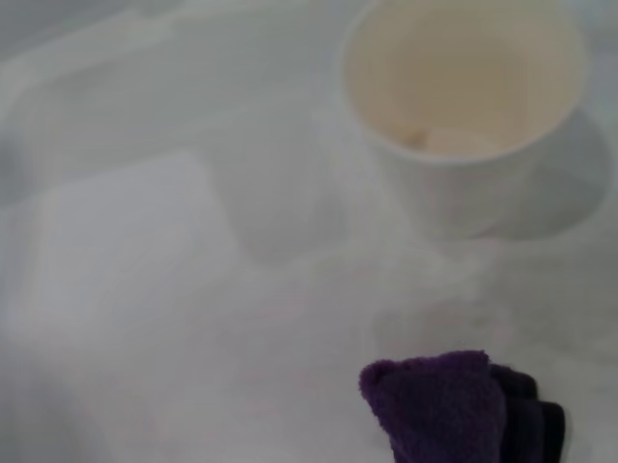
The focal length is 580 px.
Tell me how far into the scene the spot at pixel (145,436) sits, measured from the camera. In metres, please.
0.236 m.
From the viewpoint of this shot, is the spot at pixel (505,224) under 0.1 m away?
no
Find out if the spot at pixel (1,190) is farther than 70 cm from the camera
no
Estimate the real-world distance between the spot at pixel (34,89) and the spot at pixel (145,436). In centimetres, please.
About 19.9 cm apart.
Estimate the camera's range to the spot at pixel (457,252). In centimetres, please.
Somewhere near 24.2 cm.
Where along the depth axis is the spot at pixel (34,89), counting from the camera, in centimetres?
Roughly 32.0 cm.
